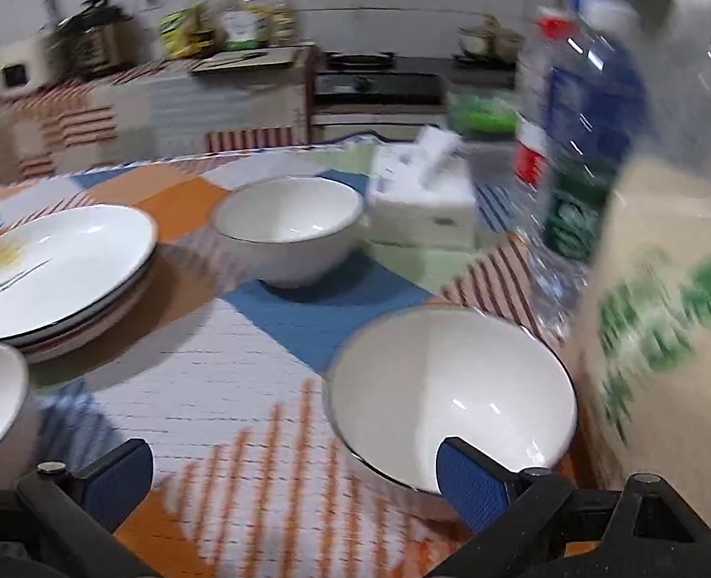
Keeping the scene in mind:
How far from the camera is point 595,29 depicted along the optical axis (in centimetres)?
24.7

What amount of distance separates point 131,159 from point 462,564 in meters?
1.57

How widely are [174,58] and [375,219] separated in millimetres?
1490

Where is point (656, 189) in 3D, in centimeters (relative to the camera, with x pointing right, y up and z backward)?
(14.1, 4.8, -20.1)

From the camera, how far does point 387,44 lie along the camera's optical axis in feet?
5.42

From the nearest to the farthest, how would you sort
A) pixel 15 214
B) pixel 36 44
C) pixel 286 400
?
pixel 286 400, pixel 15 214, pixel 36 44

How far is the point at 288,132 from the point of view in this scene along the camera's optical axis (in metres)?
1.39

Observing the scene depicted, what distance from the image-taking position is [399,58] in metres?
1.61

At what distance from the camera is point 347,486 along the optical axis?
0.849ft

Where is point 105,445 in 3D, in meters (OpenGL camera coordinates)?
(-0.156, -0.097, -0.276)

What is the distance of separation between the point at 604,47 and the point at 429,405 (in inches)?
9.43

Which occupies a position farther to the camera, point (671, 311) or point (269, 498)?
point (269, 498)

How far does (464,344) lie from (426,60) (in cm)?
156.3

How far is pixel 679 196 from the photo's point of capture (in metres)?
0.19

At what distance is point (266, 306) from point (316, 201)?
0.11 meters

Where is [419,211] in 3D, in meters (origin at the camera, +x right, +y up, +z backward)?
(0.056, 0.068, -0.435)

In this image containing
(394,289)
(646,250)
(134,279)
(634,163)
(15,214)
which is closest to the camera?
(646,250)

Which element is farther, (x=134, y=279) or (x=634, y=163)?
(x=134, y=279)

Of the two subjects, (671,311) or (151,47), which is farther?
(151,47)

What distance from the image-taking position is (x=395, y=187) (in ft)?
1.46

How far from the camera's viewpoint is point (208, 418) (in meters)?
0.30

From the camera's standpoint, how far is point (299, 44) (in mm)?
1614

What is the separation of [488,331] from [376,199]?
8.03 inches
